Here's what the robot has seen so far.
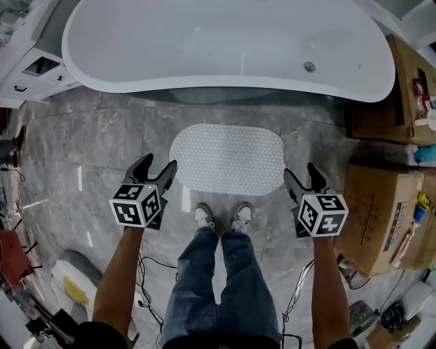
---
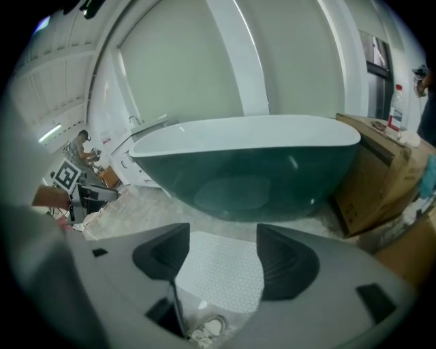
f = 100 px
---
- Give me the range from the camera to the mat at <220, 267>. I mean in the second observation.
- 44.3 cm or so.
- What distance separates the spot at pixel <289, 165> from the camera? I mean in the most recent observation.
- It's roughly 25.4 cm from the lens.
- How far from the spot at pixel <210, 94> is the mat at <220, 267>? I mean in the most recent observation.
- Straight line: 139.2 cm.
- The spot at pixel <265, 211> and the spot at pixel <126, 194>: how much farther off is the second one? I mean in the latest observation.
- The spot at pixel <126, 194> is 107.9 cm farther back.
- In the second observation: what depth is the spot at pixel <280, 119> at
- 62.5 cm or so.
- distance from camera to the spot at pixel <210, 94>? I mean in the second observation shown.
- Its depth is about 88.4 cm.
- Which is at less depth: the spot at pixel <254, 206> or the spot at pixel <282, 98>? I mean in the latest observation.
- That's the spot at pixel <254, 206>.
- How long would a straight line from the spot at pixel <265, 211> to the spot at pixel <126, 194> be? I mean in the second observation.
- About 232.5 cm apart.
